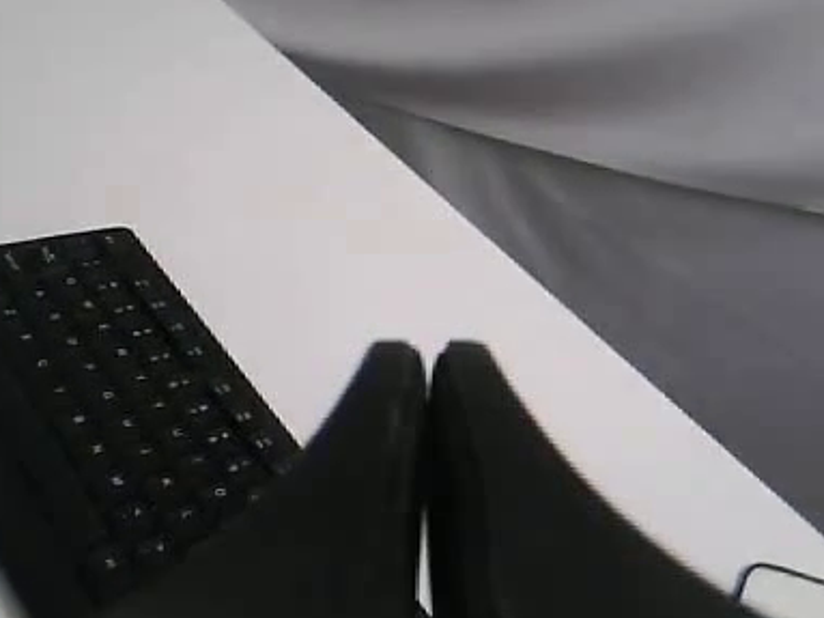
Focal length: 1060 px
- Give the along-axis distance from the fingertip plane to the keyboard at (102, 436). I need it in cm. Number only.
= 30.7
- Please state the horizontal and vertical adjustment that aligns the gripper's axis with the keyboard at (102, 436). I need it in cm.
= left 13.7, down 20.1
